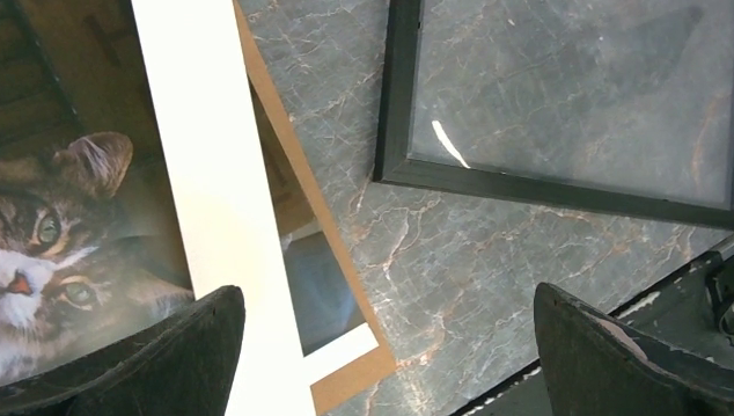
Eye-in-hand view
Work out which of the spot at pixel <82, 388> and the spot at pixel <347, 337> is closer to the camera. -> spot at pixel <82, 388>
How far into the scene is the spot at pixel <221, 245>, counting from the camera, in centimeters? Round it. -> 28
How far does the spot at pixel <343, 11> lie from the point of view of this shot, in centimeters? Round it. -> 31
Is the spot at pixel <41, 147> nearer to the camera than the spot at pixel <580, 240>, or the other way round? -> spot at pixel <41, 147>
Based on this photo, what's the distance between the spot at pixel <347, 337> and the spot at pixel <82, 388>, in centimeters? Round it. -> 23
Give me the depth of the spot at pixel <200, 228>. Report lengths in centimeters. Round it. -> 27
